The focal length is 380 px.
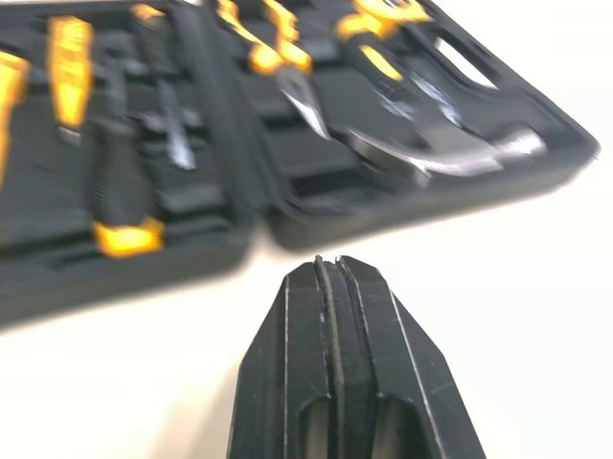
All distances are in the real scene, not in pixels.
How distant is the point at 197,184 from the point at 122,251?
0.164ft

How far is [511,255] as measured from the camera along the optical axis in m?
0.206

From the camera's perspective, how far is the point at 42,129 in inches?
7.86

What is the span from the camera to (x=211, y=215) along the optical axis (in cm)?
18.4

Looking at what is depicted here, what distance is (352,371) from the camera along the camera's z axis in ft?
0.196

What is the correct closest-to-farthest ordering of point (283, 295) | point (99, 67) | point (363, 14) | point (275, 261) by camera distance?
point (283, 295)
point (275, 261)
point (99, 67)
point (363, 14)

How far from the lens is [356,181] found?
0.205m

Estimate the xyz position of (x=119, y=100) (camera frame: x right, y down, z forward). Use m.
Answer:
(-0.109, -0.076, 0.221)

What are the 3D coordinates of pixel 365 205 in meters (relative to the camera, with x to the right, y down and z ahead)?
(0.029, -0.012, 0.180)

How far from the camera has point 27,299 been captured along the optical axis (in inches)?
5.73

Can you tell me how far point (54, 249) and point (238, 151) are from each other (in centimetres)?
9.6

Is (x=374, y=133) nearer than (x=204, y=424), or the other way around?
(x=204, y=424)

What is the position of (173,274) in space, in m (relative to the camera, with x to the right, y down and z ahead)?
(-0.057, 0.019, 0.164)

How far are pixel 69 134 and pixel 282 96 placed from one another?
4.67 inches

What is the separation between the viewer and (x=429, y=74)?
260 millimetres

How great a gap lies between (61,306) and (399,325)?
0.488 ft

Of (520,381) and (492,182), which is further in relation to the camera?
(492,182)

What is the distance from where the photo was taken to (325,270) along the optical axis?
0.081 meters

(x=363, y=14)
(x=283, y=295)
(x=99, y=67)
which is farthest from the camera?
(x=363, y=14)

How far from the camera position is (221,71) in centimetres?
23.9

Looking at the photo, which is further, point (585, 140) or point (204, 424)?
point (585, 140)

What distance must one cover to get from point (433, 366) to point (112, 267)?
0.134 meters
